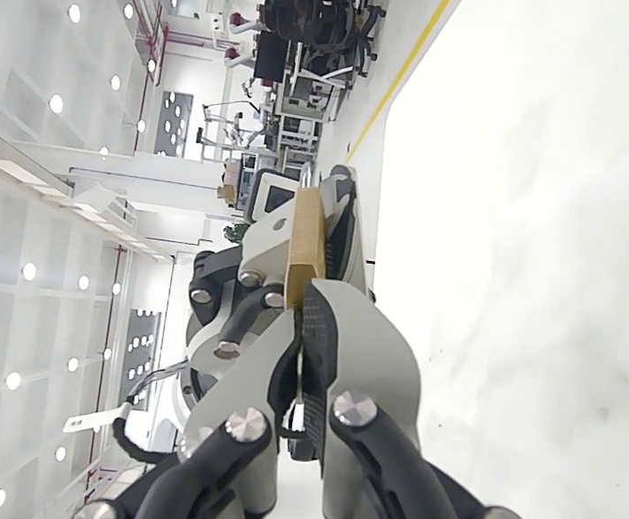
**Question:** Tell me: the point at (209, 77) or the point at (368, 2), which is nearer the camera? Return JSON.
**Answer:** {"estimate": "point at (368, 2)"}

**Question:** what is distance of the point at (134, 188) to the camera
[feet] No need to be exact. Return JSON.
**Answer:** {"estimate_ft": 17}

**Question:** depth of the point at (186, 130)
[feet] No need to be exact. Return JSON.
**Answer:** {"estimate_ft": 22}

